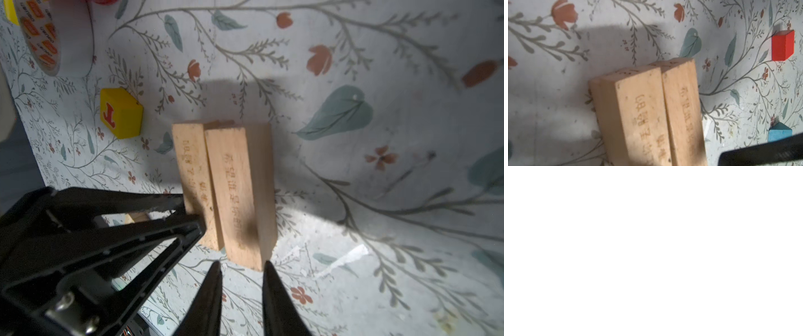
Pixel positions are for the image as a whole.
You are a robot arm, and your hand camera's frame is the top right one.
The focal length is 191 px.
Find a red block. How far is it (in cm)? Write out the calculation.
Location: (782, 45)
Edge pixels: (771, 45), (794, 45)
Size in the image = 794 - 771 = 23 px
Actual size ≈ 2.9 cm
Depth = focal length · actual size / size in the image = 191 · 2.9 / 23 = 24.1 cm
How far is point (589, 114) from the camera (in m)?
0.100
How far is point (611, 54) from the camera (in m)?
0.104
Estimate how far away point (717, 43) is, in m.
0.165
